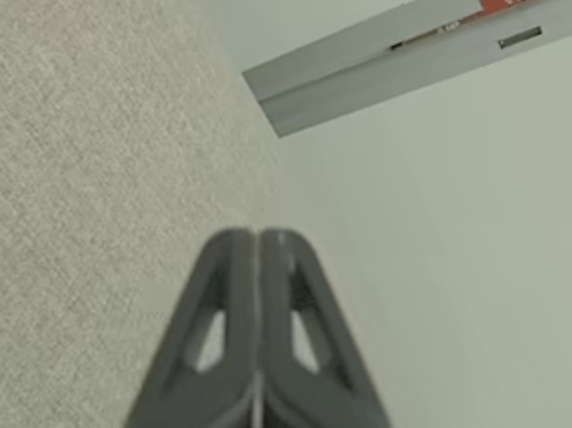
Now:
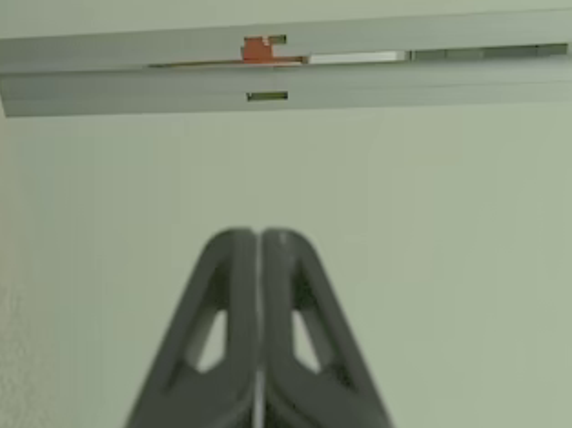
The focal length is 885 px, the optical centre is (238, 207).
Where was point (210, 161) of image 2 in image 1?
[480, 120]
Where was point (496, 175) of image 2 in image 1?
out of view
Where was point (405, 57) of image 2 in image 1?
out of view
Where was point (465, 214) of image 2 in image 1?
out of view
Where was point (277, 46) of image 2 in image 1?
out of view
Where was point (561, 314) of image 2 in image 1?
out of view
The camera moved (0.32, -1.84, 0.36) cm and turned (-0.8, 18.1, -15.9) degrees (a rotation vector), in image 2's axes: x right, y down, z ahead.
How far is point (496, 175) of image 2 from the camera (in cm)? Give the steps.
In image 1: out of view, so can't triangulate
Depth by eye ≈ 80.0 cm
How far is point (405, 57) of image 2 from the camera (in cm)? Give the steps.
In image 1: out of view, so can't triangulate
Depth by eye ≈ 75.1 cm
